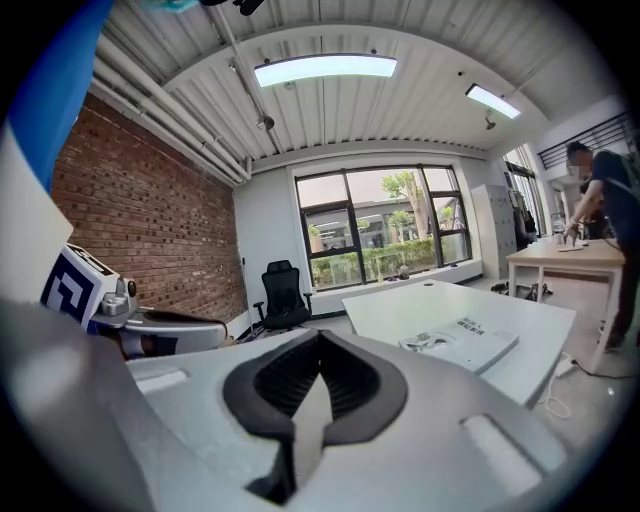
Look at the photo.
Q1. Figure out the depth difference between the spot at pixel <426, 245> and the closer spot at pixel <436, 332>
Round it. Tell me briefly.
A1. Approximately 2.4m.

